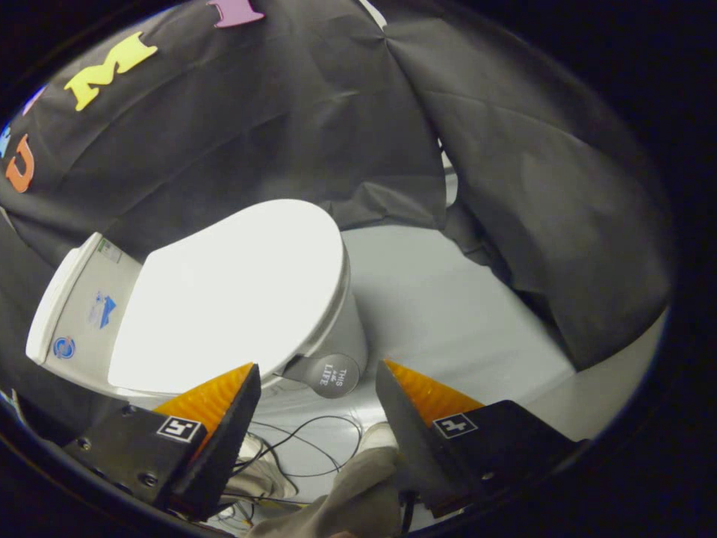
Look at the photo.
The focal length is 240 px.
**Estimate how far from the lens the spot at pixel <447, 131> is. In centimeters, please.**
Looks like 53.4 cm.

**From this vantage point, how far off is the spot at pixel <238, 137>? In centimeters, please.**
66.6 cm.

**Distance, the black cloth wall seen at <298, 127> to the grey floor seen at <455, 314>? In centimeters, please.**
Around 89.4 cm.

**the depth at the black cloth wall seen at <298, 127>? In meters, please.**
Roughly 0.720 m from the viewpoint.

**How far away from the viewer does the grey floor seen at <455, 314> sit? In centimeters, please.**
Roughly 65.6 cm.

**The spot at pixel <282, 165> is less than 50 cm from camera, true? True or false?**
False

